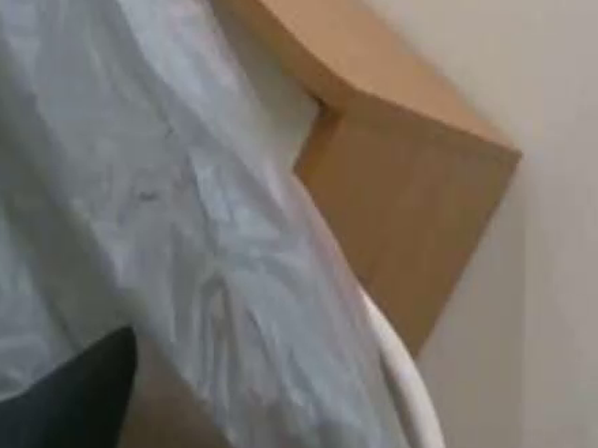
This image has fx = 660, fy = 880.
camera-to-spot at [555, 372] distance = 581 mm
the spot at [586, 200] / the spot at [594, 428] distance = 150 mm
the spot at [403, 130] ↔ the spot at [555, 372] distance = 294 mm
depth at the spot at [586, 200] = 568 mm
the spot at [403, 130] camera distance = 386 mm
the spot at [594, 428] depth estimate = 561 mm
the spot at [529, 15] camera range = 597 mm
